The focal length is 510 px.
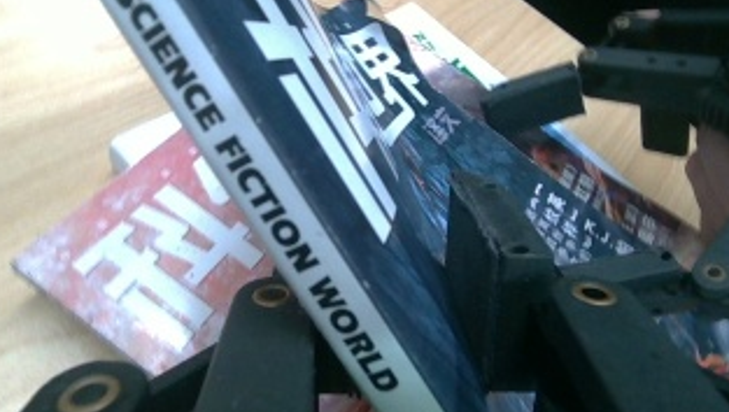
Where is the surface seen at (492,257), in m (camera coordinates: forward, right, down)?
(0.076, 0.019, 0.008)

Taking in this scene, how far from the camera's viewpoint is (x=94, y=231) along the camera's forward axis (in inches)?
5.86

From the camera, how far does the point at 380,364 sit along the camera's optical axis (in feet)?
0.210

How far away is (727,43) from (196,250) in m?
0.205

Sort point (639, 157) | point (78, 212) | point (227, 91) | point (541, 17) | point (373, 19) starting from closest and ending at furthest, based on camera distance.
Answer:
point (227, 91) < point (78, 212) < point (373, 19) < point (639, 157) < point (541, 17)

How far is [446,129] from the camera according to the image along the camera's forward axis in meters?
0.204

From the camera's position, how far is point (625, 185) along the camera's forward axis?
240 millimetres

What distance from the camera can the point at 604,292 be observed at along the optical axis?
72 mm

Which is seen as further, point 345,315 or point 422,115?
point 422,115

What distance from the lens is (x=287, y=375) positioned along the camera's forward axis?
0.058 metres

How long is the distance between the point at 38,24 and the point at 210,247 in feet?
0.469

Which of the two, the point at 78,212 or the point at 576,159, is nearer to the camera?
the point at 78,212

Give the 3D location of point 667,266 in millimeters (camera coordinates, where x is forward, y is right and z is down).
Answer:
(140, 83, 17)

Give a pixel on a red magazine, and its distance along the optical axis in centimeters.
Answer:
(147,257), 15.0 centimeters

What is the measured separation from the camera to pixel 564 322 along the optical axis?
66mm

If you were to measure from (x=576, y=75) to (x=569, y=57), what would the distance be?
16.4 centimetres

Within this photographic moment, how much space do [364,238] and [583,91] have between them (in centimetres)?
17.6

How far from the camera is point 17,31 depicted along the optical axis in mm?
206
